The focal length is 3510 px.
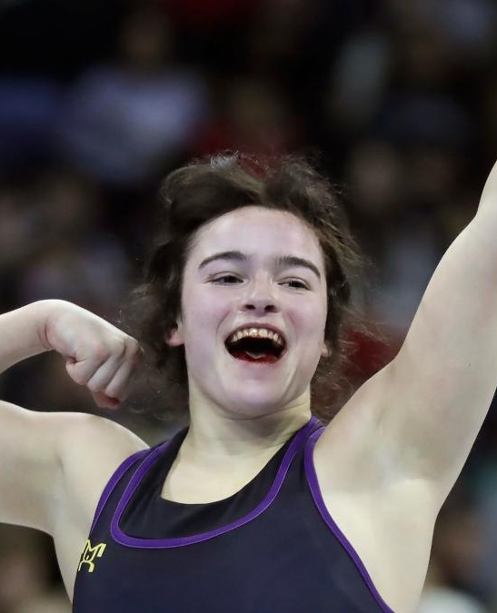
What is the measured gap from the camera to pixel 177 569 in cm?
588

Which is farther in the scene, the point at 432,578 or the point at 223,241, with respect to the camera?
the point at 432,578

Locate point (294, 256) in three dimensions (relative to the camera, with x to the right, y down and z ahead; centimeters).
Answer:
(8, -9, 635)

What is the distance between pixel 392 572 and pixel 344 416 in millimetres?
355

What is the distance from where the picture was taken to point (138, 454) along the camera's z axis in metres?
6.54

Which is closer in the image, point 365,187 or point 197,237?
point 197,237

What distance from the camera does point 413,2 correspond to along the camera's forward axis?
1958 cm

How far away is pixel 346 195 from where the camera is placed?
745 cm

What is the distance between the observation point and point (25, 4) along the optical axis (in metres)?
17.9

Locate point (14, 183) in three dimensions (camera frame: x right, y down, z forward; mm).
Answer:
(-1123, -590, 16886)

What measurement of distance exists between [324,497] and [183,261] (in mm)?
864

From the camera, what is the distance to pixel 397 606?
19.5ft

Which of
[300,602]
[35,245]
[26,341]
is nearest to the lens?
[300,602]

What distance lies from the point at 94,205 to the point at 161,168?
0.60m

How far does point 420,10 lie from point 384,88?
71cm

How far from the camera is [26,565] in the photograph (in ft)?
42.7

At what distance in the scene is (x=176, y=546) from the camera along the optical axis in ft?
19.5

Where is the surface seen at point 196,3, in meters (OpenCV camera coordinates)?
(-0.28, -1.65, 19.08)

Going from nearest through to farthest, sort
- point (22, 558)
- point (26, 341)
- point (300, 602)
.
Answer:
point (300, 602) → point (26, 341) → point (22, 558)

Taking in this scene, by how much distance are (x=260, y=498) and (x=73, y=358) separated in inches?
32.3

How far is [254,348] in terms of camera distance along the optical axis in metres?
6.34

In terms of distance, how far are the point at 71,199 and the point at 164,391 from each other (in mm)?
9661

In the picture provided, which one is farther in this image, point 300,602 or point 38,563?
point 38,563
